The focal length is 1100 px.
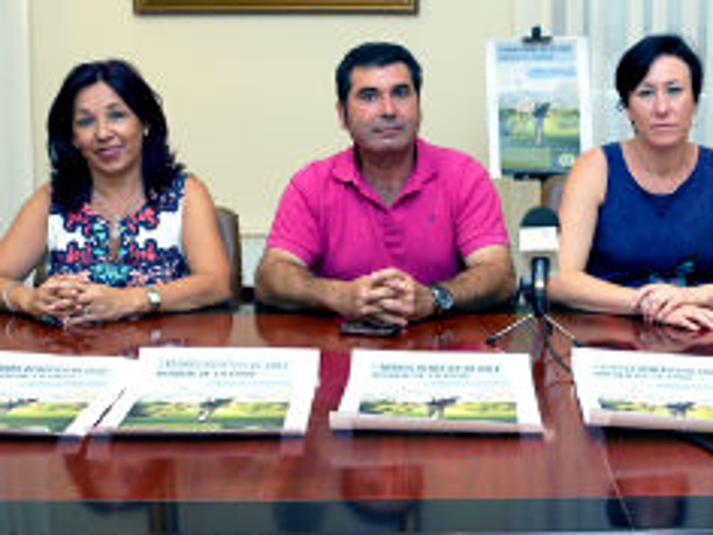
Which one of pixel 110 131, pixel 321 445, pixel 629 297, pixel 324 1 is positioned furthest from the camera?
pixel 324 1

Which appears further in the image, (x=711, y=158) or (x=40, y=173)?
(x=40, y=173)

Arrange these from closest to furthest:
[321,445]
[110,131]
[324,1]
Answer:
1. [321,445]
2. [110,131]
3. [324,1]

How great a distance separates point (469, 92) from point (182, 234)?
160 centimetres

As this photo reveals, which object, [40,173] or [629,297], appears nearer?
[629,297]

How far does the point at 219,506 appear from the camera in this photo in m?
1.11

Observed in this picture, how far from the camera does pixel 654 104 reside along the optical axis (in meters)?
2.38

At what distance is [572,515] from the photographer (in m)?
1.06

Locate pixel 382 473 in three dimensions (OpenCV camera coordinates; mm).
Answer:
(29, 221, 1188)

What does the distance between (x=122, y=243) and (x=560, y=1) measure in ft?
6.11

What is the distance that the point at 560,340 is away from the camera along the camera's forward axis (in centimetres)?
184

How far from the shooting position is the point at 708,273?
2473mm

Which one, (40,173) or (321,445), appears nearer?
(321,445)

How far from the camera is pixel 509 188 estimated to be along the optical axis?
3818 millimetres

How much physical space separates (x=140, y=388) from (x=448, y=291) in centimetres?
83

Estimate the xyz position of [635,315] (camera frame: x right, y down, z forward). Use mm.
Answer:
(537, 93, 2060)

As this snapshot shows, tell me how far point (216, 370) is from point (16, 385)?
0.84ft

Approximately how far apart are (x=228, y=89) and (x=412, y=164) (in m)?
1.47

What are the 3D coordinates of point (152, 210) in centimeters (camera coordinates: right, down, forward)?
(-44, -13, 250)

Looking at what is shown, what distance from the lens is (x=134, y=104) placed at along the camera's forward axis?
2.48 meters

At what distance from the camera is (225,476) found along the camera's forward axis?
1.19m

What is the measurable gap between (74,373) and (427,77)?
8.01 feet

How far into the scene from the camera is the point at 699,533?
100 centimetres
